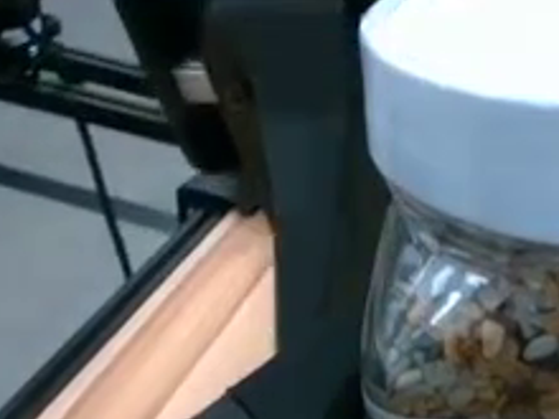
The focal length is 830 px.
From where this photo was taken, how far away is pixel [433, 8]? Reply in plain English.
I'd say 78 mm.

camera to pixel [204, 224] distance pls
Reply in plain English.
Maybe 598 mm.

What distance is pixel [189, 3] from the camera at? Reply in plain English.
Depth: 166 mm.

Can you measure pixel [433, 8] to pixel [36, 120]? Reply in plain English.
Somewhere around 2441 mm.

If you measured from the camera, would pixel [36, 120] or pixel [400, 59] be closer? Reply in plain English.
Pixel [400, 59] is in front.

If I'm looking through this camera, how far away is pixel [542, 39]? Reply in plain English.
Estimated at 70 mm.

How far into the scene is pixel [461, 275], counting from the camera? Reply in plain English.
I'd say 73 mm.

